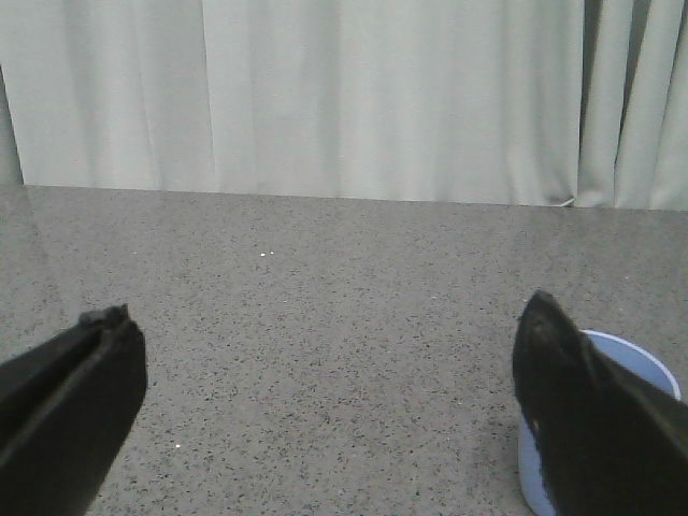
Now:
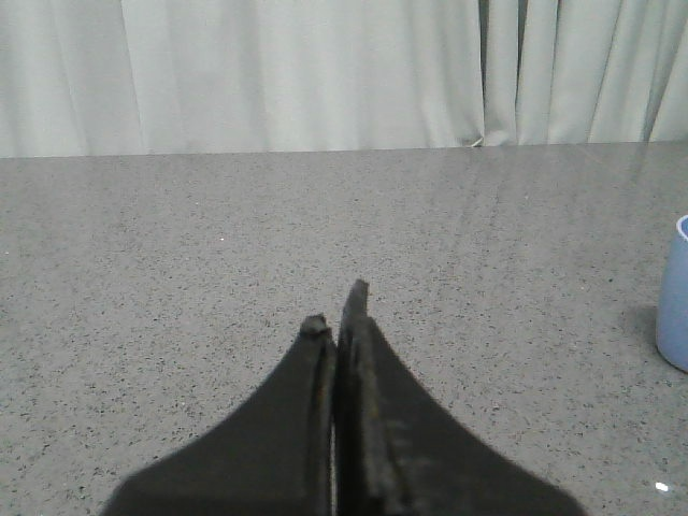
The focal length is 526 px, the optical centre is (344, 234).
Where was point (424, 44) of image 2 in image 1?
[516, 96]
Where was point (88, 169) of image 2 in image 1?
[159, 205]
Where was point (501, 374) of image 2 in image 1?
out of view
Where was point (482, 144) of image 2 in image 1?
[573, 204]
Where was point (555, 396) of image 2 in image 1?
out of view
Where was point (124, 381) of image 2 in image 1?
[168, 477]
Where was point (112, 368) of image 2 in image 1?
[158, 457]
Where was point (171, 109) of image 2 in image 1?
[245, 149]
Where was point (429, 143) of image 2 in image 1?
[513, 199]
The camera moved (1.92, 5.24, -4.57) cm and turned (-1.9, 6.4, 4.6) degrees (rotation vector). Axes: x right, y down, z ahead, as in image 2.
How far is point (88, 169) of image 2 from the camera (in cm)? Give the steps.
Match in image 1: (159, 205)
Lens distortion: small
Without the rotation = (159, 205) rotated by (1.9, -6.4, -4.6) degrees = (87, 204)
Shift in y = 204 - 169 = 35 px
Pixels from centre = 204 - 234 = -30 px
Depth = (focal length * move down - pixels from centre * move ahead) / shift = (526 * 5.24 - (-30) * (-4.57)) / 35 = (2756.24 - 137.1) / 35 = 2619.14 / 35 = 74.8 cm
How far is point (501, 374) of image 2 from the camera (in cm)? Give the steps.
Match in image 1: out of view, so can't triangulate
Estimated depth ~ 39.5 cm
